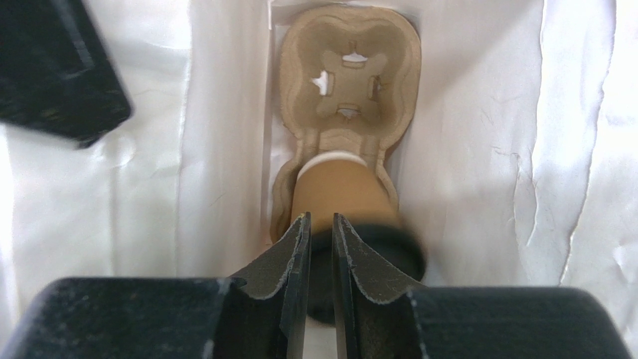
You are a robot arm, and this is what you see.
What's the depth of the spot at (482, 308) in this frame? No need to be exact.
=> I'd say 32 mm.
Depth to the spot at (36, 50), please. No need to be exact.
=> Looks like 48 mm.
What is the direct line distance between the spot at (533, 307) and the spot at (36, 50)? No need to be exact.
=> Approximately 73 mm.
